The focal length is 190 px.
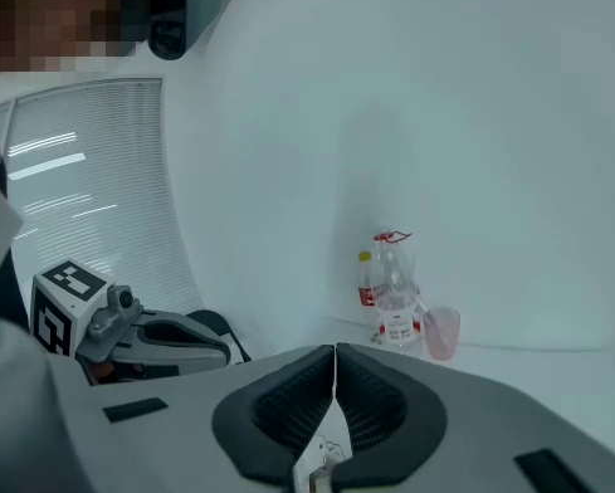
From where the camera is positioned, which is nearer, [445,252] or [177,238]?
[445,252]

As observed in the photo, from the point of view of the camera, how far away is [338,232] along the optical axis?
56.2cm

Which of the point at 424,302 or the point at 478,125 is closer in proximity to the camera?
the point at 478,125

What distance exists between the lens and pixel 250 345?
1072 millimetres

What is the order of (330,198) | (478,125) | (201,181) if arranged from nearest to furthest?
1. (478,125)
2. (330,198)
3. (201,181)

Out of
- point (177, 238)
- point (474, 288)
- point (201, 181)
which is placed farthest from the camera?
point (177, 238)

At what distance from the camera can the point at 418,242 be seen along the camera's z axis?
0.42 m

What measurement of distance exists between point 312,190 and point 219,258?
704 mm

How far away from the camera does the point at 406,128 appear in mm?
381

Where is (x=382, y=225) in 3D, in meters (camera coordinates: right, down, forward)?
(0.199, -0.057, 0.473)

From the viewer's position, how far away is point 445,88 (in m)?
0.30

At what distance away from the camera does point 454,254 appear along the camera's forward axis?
0.37m

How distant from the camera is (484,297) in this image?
1.113 ft

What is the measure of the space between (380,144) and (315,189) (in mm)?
234

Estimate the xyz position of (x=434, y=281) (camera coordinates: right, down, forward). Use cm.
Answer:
(32.1, 8.8, 40.9)

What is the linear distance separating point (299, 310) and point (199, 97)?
50.52 inches

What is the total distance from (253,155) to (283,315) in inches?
26.37

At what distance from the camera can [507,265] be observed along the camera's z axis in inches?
11.56

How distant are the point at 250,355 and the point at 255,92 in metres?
1.40

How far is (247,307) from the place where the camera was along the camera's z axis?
96.9 cm

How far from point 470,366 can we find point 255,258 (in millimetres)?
833

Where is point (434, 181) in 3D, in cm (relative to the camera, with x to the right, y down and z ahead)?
(29.4, -15.7, 37.2)

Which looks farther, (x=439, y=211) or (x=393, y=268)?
(x=393, y=268)
